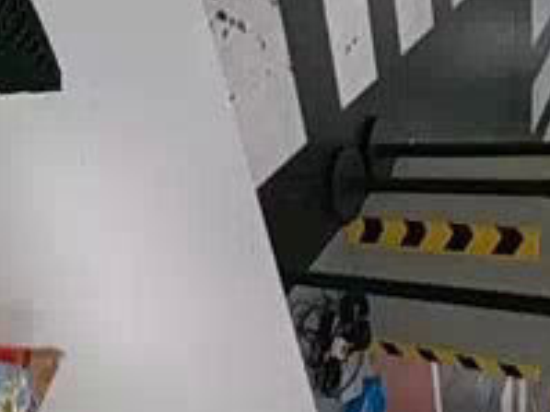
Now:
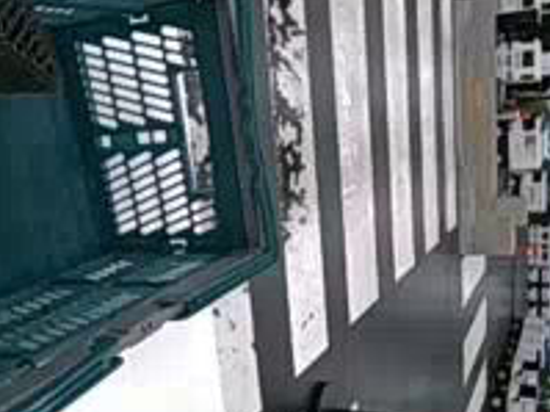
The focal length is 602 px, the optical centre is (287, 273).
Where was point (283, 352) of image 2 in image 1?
[325, 79]
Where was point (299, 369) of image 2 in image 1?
[346, 100]
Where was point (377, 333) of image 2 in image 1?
[433, 66]
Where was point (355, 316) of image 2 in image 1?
[406, 45]
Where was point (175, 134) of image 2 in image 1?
out of view
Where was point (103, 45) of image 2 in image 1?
out of view
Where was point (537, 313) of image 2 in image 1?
out of view
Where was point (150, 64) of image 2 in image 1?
out of view
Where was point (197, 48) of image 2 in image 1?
out of view
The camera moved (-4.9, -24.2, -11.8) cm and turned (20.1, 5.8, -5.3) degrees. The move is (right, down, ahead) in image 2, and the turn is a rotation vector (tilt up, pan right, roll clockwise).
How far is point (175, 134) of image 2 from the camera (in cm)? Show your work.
Match in image 1: out of view, so can't triangulate
Depth by eye ~ 45.1 cm
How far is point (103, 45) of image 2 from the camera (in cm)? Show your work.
Match in image 1: out of view, so can't triangulate
Depth by eye ~ 44.6 cm
